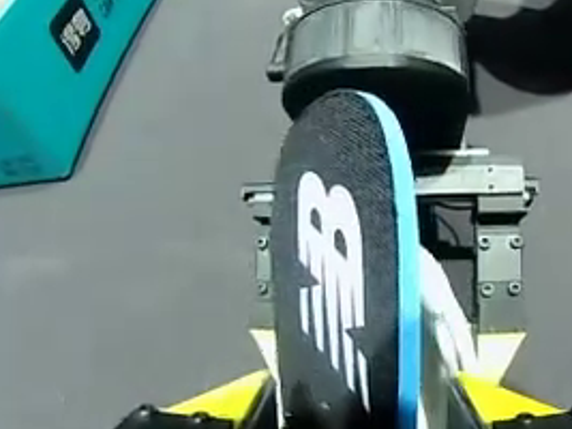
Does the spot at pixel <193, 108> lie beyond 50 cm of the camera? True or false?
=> False
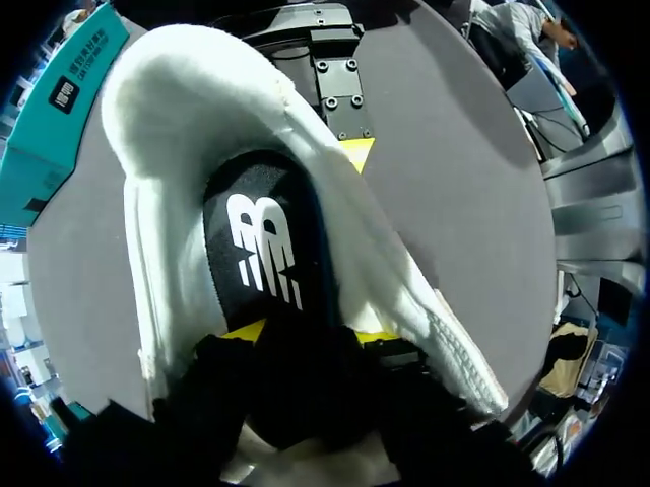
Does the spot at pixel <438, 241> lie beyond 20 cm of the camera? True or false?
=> False
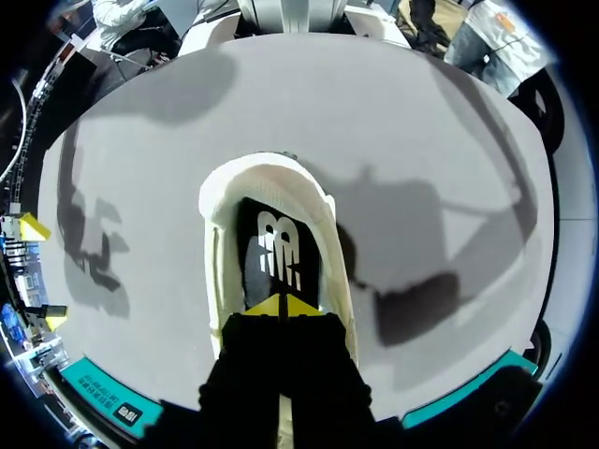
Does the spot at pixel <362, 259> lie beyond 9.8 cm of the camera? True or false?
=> True
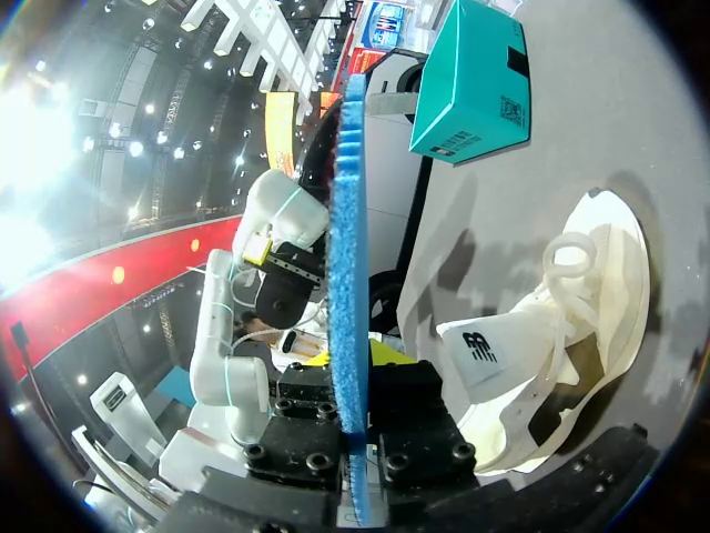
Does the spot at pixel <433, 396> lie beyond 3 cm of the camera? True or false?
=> True
